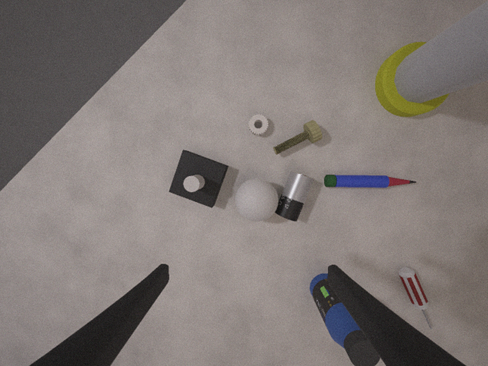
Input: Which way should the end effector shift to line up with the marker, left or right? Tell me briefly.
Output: Right!
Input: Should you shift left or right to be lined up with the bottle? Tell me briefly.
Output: Going by the photo, right.
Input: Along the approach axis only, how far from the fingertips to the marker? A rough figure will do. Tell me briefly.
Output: Around 0.19 m forward.
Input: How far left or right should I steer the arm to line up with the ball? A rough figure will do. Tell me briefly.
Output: Roughly 0.01 m to the right.
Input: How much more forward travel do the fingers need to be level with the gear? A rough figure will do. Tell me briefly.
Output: Something like 0.20 m.
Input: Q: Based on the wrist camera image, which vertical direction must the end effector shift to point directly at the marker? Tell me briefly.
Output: In the picture, up.
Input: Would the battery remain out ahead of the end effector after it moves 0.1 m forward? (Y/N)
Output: Y
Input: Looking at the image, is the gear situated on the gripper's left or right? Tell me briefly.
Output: Going by the photo, right.
